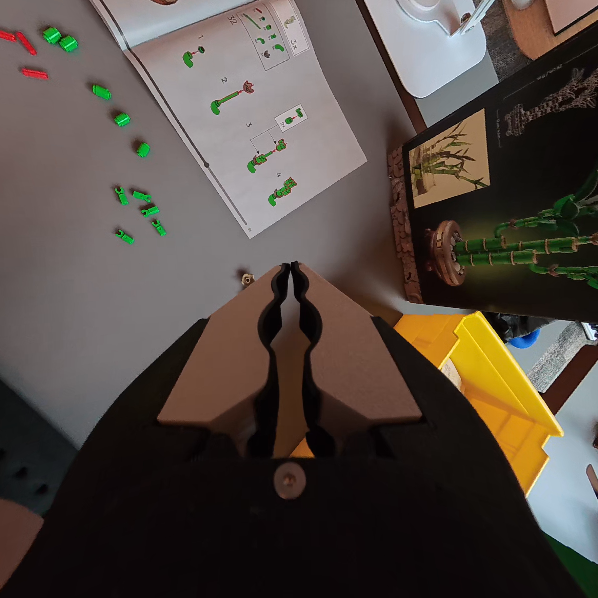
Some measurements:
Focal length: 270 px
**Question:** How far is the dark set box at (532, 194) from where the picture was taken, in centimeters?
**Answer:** 21 cm from the camera.

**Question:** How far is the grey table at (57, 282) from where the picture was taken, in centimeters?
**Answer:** 23 cm from the camera.

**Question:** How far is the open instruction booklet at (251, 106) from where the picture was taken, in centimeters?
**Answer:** 27 cm from the camera.

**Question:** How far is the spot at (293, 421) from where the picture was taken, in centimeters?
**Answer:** 32 cm from the camera.

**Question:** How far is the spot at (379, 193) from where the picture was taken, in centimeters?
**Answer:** 34 cm from the camera.

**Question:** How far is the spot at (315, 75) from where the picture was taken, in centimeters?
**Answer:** 29 cm from the camera.

